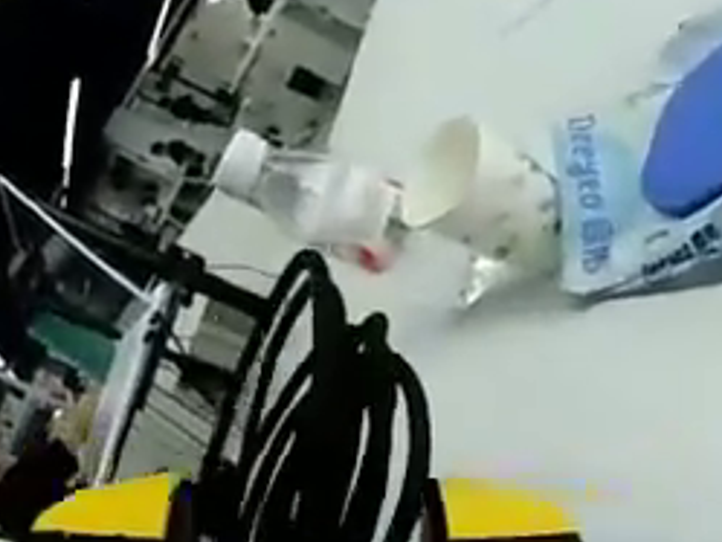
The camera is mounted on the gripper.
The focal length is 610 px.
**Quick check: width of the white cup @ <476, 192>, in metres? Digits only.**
0.054

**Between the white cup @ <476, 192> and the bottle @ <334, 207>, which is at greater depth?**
bottle

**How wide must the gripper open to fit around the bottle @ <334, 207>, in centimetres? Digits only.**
5.0

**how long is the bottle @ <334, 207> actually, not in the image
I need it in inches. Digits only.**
4.4

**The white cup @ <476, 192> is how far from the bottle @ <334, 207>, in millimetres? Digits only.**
90

